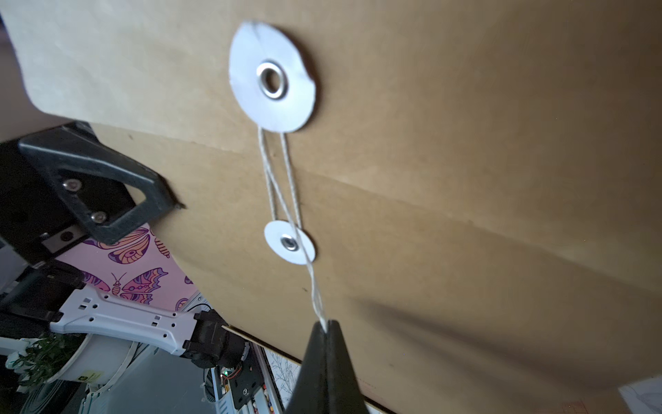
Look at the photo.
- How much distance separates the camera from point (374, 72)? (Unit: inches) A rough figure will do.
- approx. 2in
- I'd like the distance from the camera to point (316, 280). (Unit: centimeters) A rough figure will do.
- approx. 11cm
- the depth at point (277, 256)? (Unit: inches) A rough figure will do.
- approx. 4in
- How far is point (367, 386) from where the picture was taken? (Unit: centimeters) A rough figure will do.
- approx. 18cm
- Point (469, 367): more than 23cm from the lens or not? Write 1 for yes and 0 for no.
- 0
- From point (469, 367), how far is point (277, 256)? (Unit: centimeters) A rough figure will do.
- approx. 9cm
